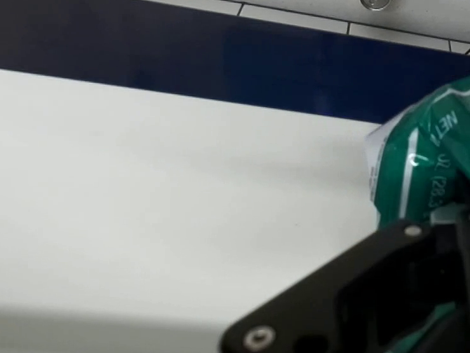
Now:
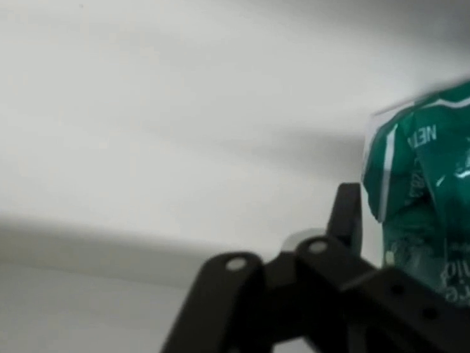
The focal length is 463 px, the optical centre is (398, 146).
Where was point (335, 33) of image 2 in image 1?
[183, 161]
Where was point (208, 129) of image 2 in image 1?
[100, 226]
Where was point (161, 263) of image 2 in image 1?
[74, 333]
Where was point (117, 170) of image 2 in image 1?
[28, 259]
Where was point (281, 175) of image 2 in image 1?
[165, 257]
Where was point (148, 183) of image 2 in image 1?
[56, 268]
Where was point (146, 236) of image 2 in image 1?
[58, 312]
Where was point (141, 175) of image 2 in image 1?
[49, 262]
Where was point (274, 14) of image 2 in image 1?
[136, 151]
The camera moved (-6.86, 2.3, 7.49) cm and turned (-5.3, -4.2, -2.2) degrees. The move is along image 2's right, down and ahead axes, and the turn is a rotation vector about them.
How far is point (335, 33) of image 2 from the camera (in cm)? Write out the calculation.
In image 1: (183, 161)
Lens distortion: small
With the camera's turn undone = (183, 161) rotated by (5.3, 4.2, 2.2) degrees = (223, 111)
Shift in x = 223 - 335 = -112 px
Pixels from centre = 223 - 398 = -175 px
Depth = (focal length * move right - pixels from centre * move ahead) / shift = (463 * (-6.86) - (-175) * 7.49) / (-112) = (-3176.18 - (-1310.75)) / (-112) = -1865.43 / (-112) = 16.7 cm
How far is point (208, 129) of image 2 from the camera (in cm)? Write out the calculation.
In image 1: (100, 226)
Lens distortion: small
With the camera's turn undone = (100, 226) rotated by (5.3, 4.2, 2.2) degrees = (147, 170)
Shift in x = 147 - 208 = -61 px
Pixels from centre = 147 - 398 = -251 px
Depth = (focal length * move right - pixels from centre * move ahead) / shift = (463 * (-6.86) - (-251) * 7.49) / (-61) = (-3176.18 - (-1879.99)) / (-61) = -1296.19 / (-61) = 21.2 cm
